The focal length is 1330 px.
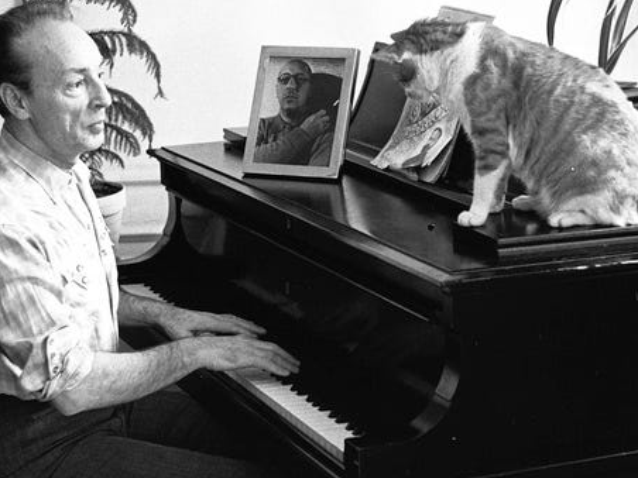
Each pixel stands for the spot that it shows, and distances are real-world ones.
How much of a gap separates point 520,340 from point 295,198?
67 centimetres

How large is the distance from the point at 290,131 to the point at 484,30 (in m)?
0.64

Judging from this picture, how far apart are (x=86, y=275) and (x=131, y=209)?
158 centimetres

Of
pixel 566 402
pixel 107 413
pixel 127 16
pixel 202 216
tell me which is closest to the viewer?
pixel 566 402

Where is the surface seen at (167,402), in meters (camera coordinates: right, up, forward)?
(-0.30, -0.33, 2.67)

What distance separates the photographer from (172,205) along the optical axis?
3043 millimetres

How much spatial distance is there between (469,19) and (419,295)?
1.99 ft

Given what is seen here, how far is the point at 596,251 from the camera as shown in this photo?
2.03m

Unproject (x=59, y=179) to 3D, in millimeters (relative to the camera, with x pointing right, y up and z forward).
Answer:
(-465, 107, 2398)

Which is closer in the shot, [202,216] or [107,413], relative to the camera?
[107,413]

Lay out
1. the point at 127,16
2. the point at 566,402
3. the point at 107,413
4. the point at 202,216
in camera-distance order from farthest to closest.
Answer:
the point at 127,16 → the point at 202,216 → the point at 107,413 → the point at 566,402

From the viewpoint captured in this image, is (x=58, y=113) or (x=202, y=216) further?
(x=202, y=216)

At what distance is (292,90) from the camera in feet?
8.93

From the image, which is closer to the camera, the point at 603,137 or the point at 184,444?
the point at 603,137

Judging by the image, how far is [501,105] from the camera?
2.16 m

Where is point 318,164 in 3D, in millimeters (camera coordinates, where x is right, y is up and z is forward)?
(-1, 150, 2665)

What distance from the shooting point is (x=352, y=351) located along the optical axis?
2.31 metres

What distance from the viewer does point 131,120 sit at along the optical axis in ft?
11.7

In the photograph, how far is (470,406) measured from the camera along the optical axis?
1967mm

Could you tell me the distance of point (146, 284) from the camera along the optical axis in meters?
2.98

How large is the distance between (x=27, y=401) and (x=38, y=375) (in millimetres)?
138

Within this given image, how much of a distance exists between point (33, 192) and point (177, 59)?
1592 mm

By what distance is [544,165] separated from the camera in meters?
2.14
